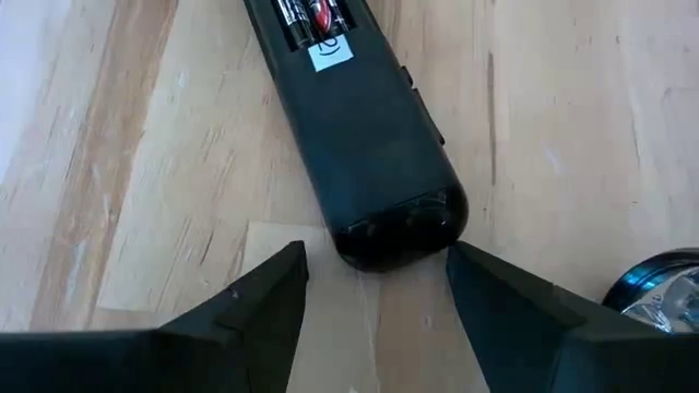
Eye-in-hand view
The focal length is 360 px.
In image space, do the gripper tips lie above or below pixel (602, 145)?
below
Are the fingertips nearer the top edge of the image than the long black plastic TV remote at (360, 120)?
no
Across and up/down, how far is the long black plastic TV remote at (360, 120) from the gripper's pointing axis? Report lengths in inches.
left by 0.3 inches; up by 1.6 inches
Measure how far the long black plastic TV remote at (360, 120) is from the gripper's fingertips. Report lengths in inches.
roughly 1.7 inches
